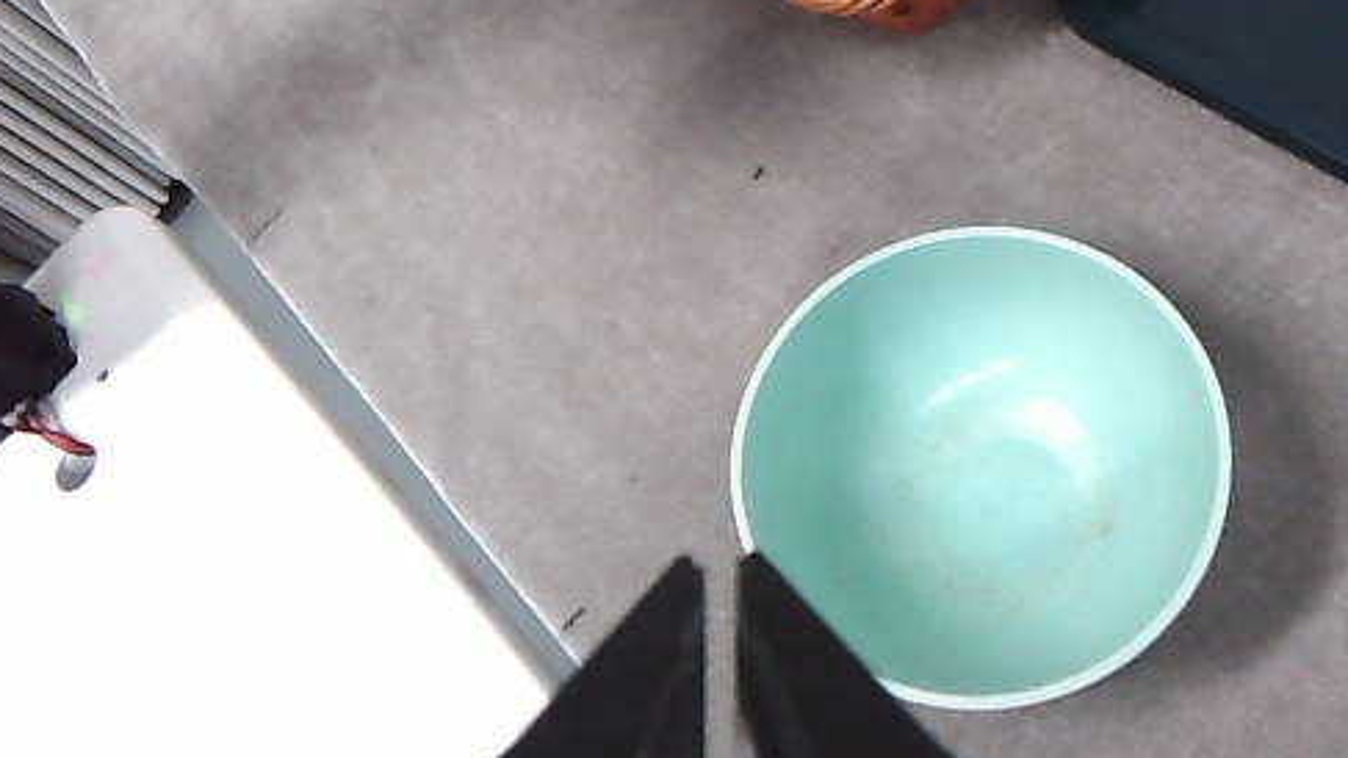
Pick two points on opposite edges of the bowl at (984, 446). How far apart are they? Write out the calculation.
Physical span ≈ 12.5 cm
Edge pixels: (820, 286), (1165, 630)
Span in pixels = √((1165 - 820)² + (630 - 286)²) = 487 px
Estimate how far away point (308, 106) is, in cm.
52.7
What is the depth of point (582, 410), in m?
0.414
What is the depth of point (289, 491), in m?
0.445
